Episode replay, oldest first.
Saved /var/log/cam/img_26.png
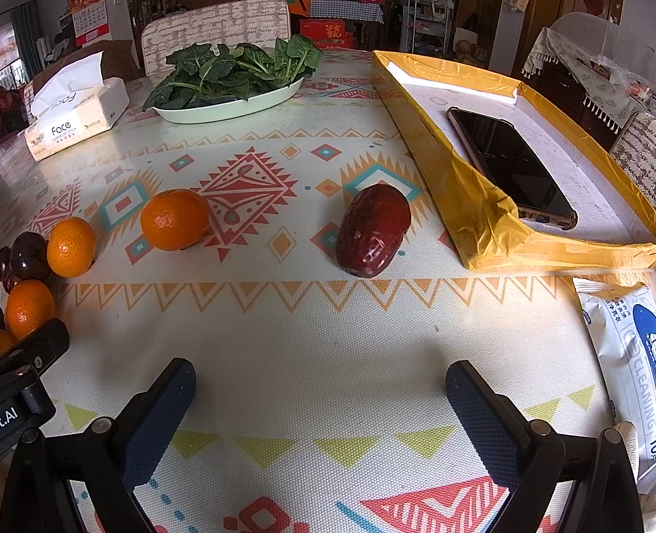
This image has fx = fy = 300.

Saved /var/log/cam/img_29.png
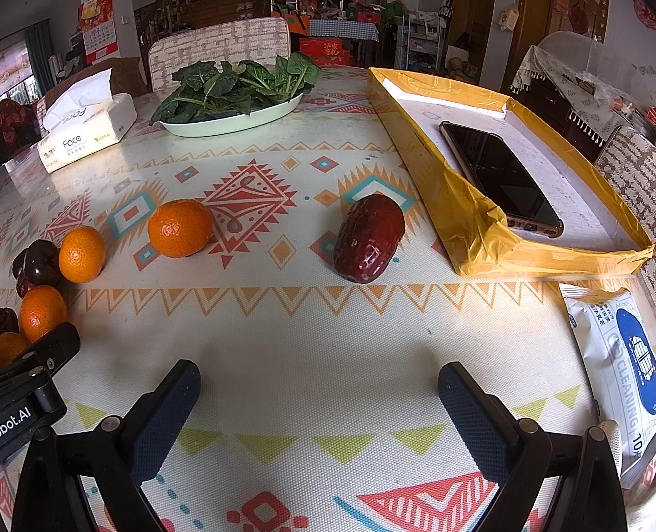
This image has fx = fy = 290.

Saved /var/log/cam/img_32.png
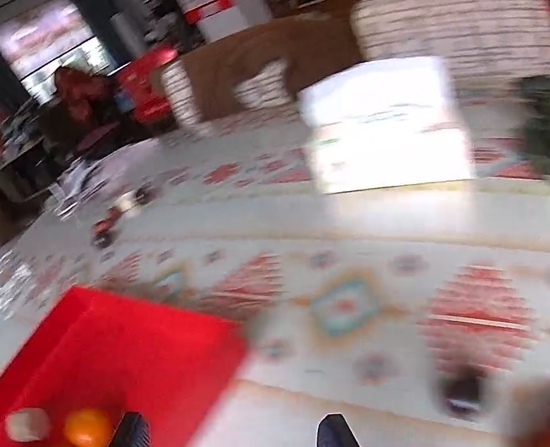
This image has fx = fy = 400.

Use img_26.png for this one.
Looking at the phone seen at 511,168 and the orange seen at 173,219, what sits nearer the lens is the orange.
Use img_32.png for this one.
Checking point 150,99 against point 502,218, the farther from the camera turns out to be point 150,99.
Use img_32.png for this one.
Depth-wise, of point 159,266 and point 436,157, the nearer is point 436,157.
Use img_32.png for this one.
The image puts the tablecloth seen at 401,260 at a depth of 283mm.
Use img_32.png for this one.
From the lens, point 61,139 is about 3179mm away.
